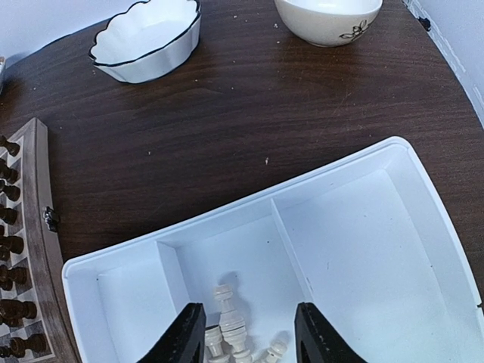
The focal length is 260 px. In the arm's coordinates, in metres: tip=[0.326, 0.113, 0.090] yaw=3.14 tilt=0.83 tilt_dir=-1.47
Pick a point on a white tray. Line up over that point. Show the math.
White tray: pixel (353, 237)
Where the gripper would land: (263, 303)
Gap right in the image: about 0.067 m
Gap up in the image: about 0.043 m
Image right, in the arm's axes = (cos(yaw), sin(yaw)) = (cos(3.14), sin(3.14)) = (-1.000, 0.002)
Image up, in the arm's axes = (-sin(yaw), cos(yaw)) = (-0.002, -1.000)
Move = gap right * image right + gap up * image up = 0.067 * (-1.000, 0.002) + 0.043 * (-0.002, -1.000) = (-0.067, -0.043) m
New position = tip + move = (0.326, 0.113) + (-0.067, -0.043) = (0.259, 0.070) m
Length of the move = sqrt((-0.067)^2 + (-0.043)^2) = 0.080 m
Lined up already (within 0.02 m)? 0.080 >= 0.02, so no
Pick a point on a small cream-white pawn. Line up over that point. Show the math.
Small cream-white pawn: pixel (277, 348)
Where the gripper would land: (263, 303)
Gap right in the image: about 0.009 m
Gap up in the image: about -0.032 m
Image right, in the arm's axes = (cos(yaw), sin(yaw)) = (cos(3.14), sin(3.14)) = (-1.000, 0.002)
Image up, in the arm's axes = (-sin(yaw), cos(yaw)) = (-0.002, -1.000)
Move = gap right * image right + gap up * image up = 0.009 * (-1.000, 0.002) + (-0.032) * (-0.002, -1.000) = (-0.009, 0.032) m
New position = tip + move = (0.326, 0.113) + (-0.009, 0.032) = (0.317, 0.145) m
Length of the move = sqrt((-0.009)^2 + 0.032^2) = 0.033 m
Lined up already (within 0.02 m)? 0.033 >= 0.02, so no
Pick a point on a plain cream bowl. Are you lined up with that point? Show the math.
Plain cream bowl: pixel (327, 23)
Where the gripper would land: (263, 303)
Gap right in the image: about 0.074 m
Gap up in the image: about 0.224 m
Image right, in the arm's axes = (cos(yaw), sin(yaw)) = (cos(3.14), sin(3.14)) = (-1.000, 0.002)
Image up, in the arm's axes = (-sin(yaw), cos(yaw)) = (-0.002, -1.000)
Move = gap right * image right + gap up * image up = 0.074 * (-1.000, 0.002) + 0.224 * (-0.002, -1.000) = (-0.074, -0.224) m
New position = tip + move = (0.326, 0.113) + (-0.074, -0.224) = (0.252, -0.111) m
Length of the move = sqrt((-0.074)^2 + (-0.224)^2) = 0.236 m
Lined up (within 0.02 m)? 0.236 >= 0.02, so no
